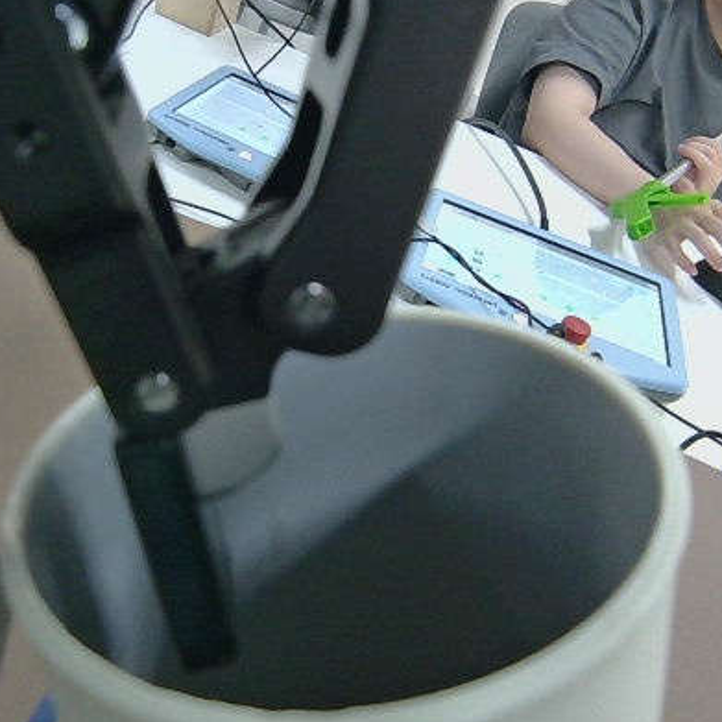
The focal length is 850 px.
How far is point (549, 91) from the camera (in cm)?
127.7
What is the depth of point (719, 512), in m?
0.575
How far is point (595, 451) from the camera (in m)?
0.123
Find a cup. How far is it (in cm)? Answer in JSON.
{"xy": [449, 560], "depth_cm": 14.8}
